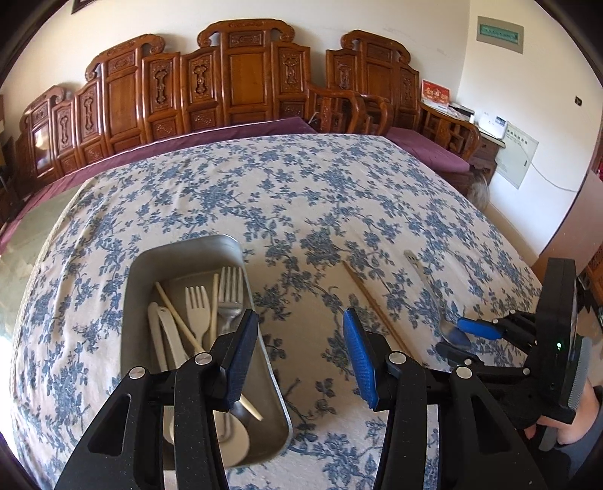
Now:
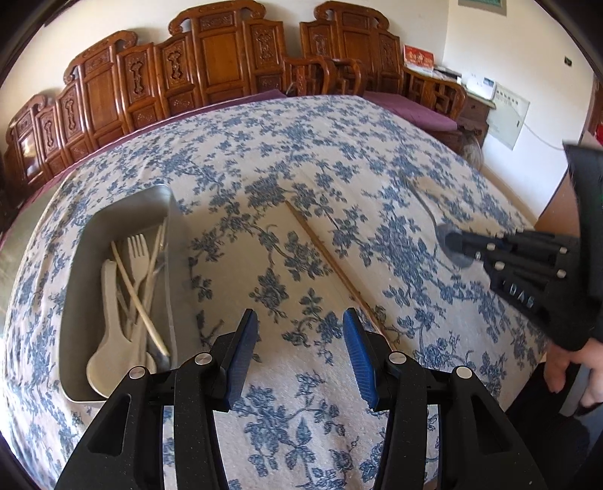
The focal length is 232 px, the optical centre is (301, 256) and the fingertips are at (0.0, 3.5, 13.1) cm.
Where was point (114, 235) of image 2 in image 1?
[160, 276]
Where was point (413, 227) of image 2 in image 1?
[447, 290]
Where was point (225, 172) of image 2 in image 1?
[275, 219]
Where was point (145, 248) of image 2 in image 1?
[206, 301]
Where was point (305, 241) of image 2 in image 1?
[364, 304]
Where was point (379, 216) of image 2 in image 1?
[421, 279]
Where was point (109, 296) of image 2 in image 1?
[177, 354]
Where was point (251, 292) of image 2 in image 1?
[323, 353]
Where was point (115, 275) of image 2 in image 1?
[175, 328]
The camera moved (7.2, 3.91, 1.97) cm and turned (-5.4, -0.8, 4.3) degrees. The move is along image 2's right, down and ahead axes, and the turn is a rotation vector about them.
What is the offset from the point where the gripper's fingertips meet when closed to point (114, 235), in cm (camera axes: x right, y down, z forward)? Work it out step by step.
Same point in image 1: (160, 276)
Lens distortion: too large to triangulate
Depth by eye ≈ 21.7 cm
Right of the camera ≈ -23.1 cm
Down from the camera ≈ -2.6 cm
From the fingertips = (right, down, depth) - fingertips = (-23.1, -2.6, 21.7) - (0.0, 3.5, 13.1) = (-23.1, -6.1, 8.6) cm
Is that point where the fingertips would close? no
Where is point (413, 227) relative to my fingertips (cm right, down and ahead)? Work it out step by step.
Same point in image 1: (447, 290)
Lens distortion: too large to triangulate
Depth by eye ≈ 24.3 cm
Right of the camera ≈ 13.0 cm
Down from the camera ≈ -3.4 cm
From the fingertips = (right, down, depth) - fingertips = (13.0, -3.4, 24.3) - (0.0, 3.5, 13.1) = (13.0, -6.9, 11.2) cm
Is that point where the fingertips would close? no
